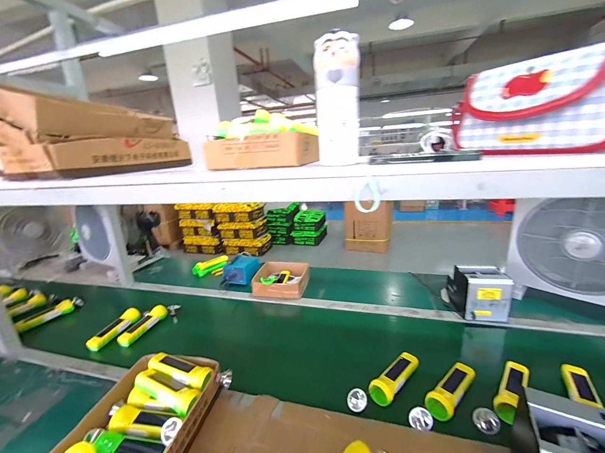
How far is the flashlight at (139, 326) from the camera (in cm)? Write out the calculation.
Opposite edges: (118, 344), (166, 307)
True span ≈ 20.8 cm
Span in the image = √((166 - 118)² + (344 - 307)²) = 61 px
Focal length ≈ 270 px
Depth = focal length · true span / span in the image = 270 · 20.8 / 61 = 92.1 cm
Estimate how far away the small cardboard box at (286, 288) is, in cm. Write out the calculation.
Opposite edges: (251, 279), (308, 282)
True span ≈ 24.4 cm
Span in the image = √((308 - 251)² + (282 - 279)²) = 57 px
Depth = focal length · true span / span in the image = 270 · 24.4 / 57 = 115.6 cm
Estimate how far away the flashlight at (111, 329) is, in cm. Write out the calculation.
Opposite edges: (88, 349), (138, 310)
True span ≈ 22.6 cm
Span in the image = √((138 - 88)² + (349 - 310)²) = 63 px
Depth = focal length · true span / span in the image = 270 · 22.6 / 63 = 96.9 cm
